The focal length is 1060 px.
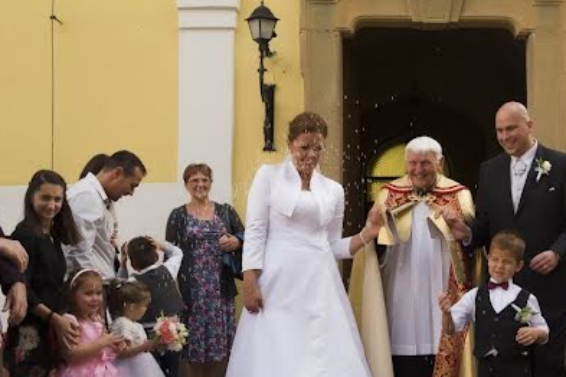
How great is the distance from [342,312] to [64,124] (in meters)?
4.17

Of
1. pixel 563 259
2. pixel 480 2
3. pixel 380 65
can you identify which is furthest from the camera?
pixel 380 65

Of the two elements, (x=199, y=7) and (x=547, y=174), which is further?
(x=199, y=7)

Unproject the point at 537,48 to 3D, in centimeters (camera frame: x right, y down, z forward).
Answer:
(218, -121, 890)

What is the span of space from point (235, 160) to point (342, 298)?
10.9 feet

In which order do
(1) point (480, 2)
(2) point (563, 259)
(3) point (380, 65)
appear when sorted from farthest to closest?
(3) point (380, 65)
(1) point (480, 2)
(2) point (563, 259)

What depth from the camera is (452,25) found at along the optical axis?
909 centimetres

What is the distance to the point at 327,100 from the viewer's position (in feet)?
29.6

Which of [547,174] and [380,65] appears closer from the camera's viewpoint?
[547,174]

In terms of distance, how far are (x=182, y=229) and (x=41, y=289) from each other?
7.62 feet

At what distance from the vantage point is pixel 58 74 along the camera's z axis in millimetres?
9255

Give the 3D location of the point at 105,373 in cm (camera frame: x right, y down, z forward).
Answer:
(-92, 97, 578)

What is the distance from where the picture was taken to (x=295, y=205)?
5918mm

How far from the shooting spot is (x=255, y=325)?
585cm

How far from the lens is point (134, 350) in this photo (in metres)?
6.04

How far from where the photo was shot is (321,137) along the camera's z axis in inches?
239

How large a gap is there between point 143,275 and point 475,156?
10776 mm

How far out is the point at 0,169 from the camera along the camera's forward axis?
9.23m

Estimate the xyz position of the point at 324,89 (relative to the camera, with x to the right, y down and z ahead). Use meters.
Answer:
(0.36, -0.84, 9.04)

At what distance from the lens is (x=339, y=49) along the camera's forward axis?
907cm

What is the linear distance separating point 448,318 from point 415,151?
3.22ft

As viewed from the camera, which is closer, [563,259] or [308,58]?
[563,259]

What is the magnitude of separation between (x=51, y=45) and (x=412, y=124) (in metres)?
9.31
